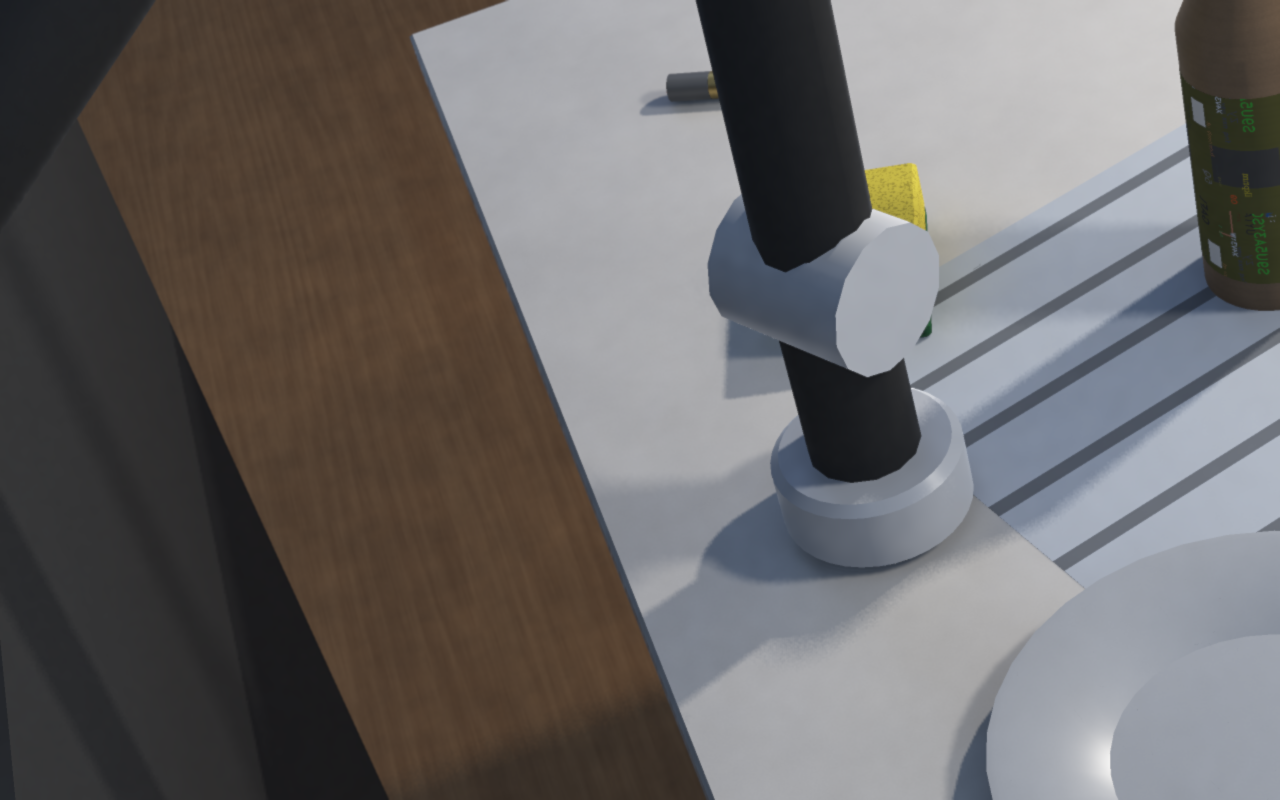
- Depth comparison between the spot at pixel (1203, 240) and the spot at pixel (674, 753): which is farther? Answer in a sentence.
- Between the spot at pixel (1203, 240) and the spot at pixel (674, 753), the greater distance from the camera belongs to the spot at pixel (674, 753).
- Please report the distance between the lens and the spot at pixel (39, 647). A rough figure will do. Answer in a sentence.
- The spot at pixel (39, 647) is at a depth of 0.8m.
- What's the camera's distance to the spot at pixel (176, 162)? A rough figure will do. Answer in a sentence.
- The camera sees the spot at pixel (176, 162) at a depth of 2.7m.
